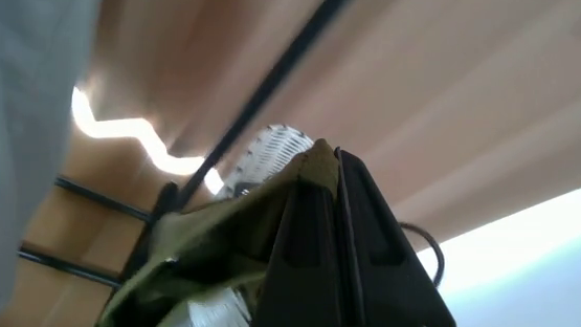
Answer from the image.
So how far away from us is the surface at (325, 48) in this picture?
0.633m
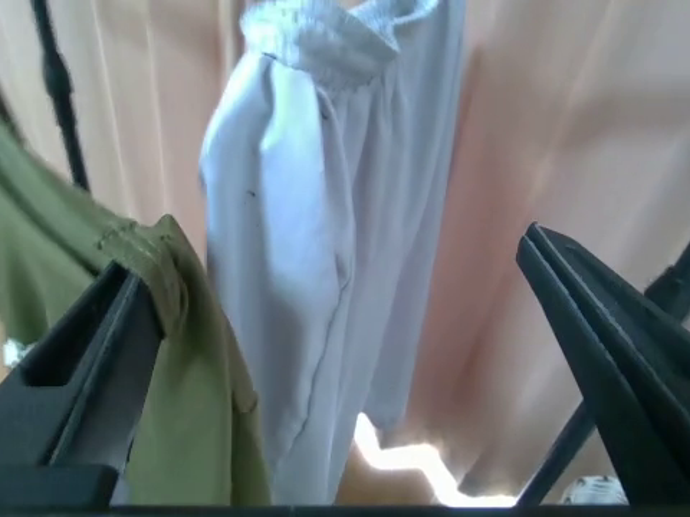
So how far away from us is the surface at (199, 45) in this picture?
0.709m
